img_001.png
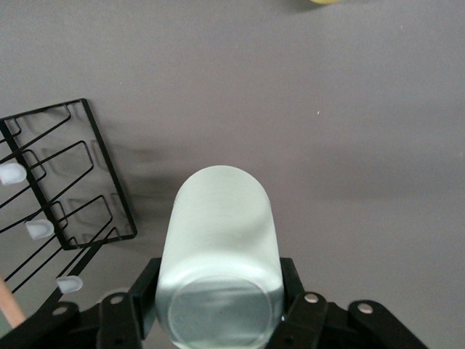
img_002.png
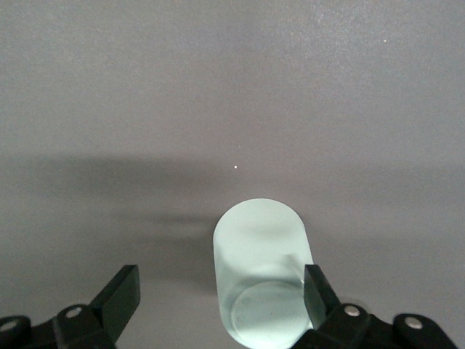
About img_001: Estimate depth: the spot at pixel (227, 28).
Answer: 34.6 cm
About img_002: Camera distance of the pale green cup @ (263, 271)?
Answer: 14.9 cm
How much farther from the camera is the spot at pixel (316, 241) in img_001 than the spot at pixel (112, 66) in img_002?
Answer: 26.4 cm
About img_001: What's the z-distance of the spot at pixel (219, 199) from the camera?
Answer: 15.1 cm
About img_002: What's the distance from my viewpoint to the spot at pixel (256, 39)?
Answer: 19.6 cm
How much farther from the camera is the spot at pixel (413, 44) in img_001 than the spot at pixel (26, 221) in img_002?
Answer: 11.9 cm
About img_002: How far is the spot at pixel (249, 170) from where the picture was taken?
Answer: 21.9 cm
